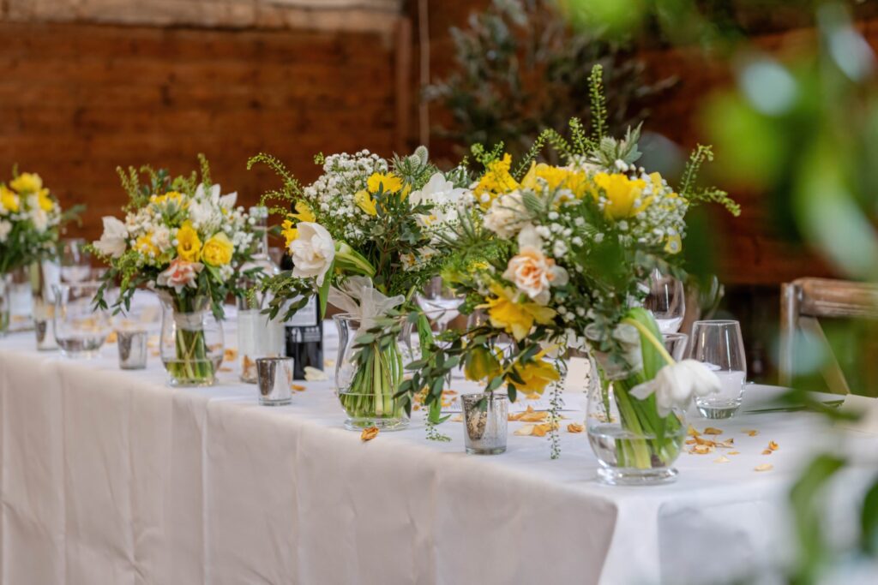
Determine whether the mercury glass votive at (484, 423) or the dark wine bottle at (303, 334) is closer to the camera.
the mercury glass votive
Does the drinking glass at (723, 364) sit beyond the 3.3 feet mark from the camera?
yes
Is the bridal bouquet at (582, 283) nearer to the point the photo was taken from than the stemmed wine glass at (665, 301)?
yes
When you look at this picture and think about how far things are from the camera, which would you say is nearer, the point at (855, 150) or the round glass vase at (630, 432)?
the point at (855, 150)
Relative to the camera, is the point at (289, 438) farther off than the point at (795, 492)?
yes
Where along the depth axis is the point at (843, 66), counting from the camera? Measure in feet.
3.1 feet
